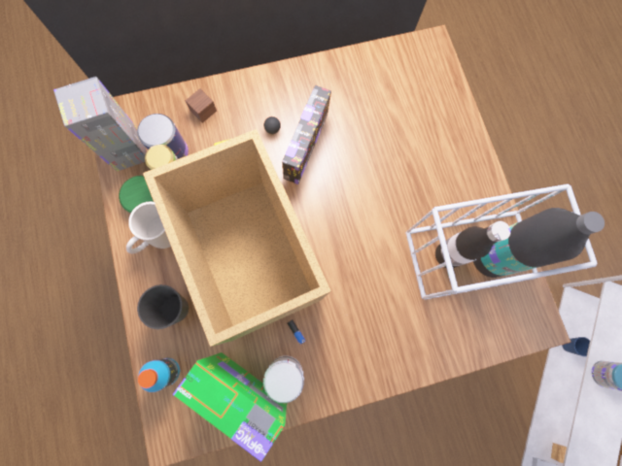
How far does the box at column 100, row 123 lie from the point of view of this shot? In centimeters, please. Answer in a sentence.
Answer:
The depth is 72.3 cm.
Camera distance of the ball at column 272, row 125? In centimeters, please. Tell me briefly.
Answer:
Estimated at 89.5 cm.
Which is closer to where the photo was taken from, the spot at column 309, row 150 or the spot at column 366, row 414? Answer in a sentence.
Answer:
The spot at column 309, row 150 sits closer.
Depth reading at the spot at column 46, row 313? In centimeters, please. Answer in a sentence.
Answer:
I'd say 153.9 cm.
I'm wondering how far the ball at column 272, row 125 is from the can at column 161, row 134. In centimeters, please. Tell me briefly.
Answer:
Somewhere around 23.2 cm.
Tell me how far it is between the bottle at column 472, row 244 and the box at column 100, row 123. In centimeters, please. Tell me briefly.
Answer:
Around 69.1 cm, point to point.
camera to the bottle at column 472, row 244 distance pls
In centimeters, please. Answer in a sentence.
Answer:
Its depth is about 72.0 cm.
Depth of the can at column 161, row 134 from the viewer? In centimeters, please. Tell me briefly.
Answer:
Close to 80.2 cm.
